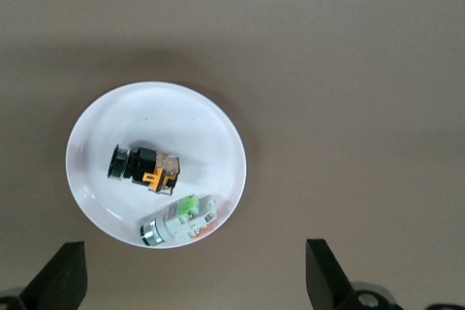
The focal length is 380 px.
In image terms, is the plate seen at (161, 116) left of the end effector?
yes
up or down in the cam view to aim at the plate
up
